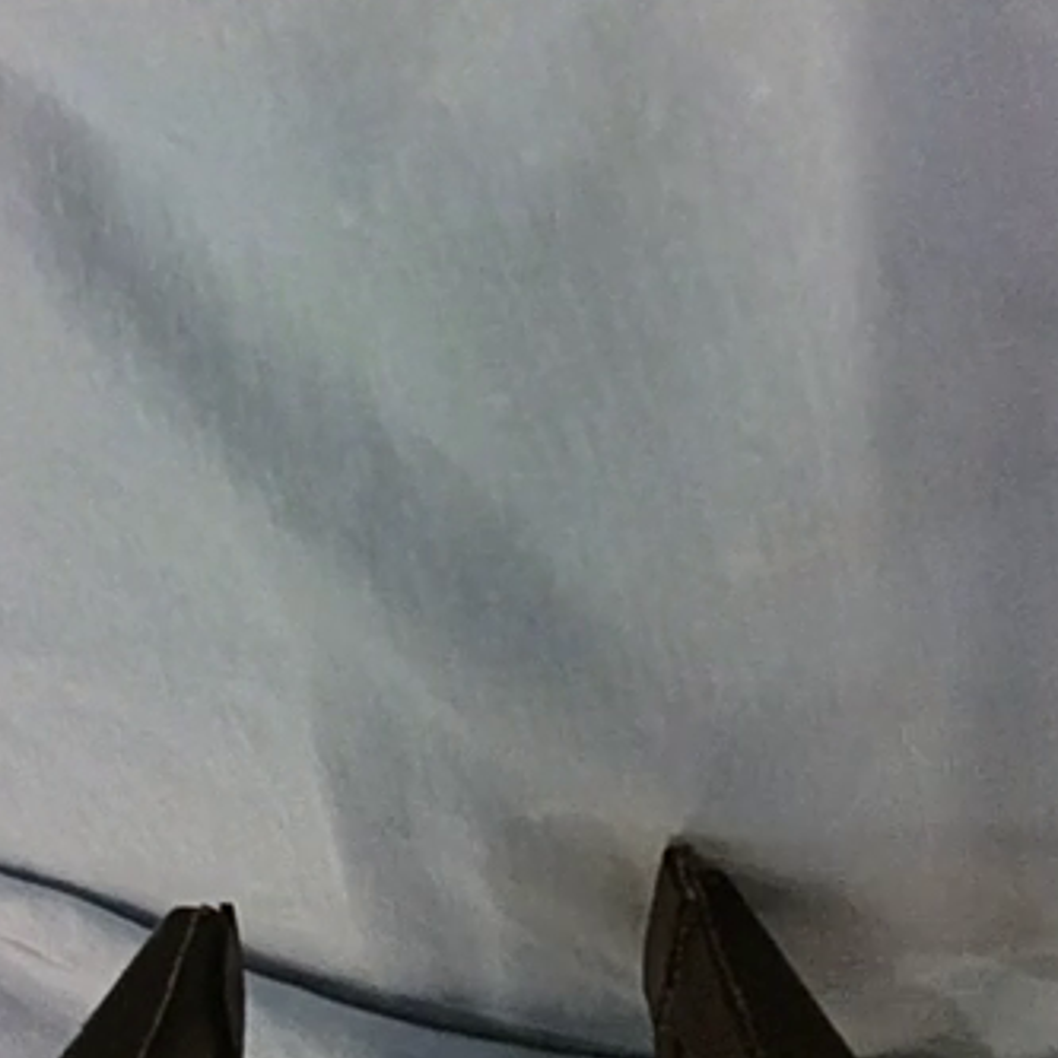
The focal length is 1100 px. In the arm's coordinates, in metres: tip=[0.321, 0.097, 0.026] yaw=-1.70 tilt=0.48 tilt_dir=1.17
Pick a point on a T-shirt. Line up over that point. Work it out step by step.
T-shirt: pixel (433, 220)
Where the gripper would land: (480, 863)
Offset right in the image ≈ -0.005 m
Offset up in the image ≈ 0.065 m
Image right, in the arm's axes = (cos(yaw), sin(yaw)) = (cos(-1.70), sin(-1.70)) = (-0.129, -0.992)
Image up, in the arm's axes = (-sin(yaw), cos(yaw)) = (0.992, -0.129)
Move = offset right × image right + offset up × image up = -0.005 × (-0.129, -0.992) + 0.065 × (0.992, -0.129) = (0.065, -0.003) m
Target = tip + move = (0.321, 0.097) + (0.065, -0.003) = (0.386, 0.094) m
Distance to move = √(0.065² + (-0.003)²) = 0.065 m
Lined up to begin with (within 0.02 m)? 0.065 ≥ 0.02, so no
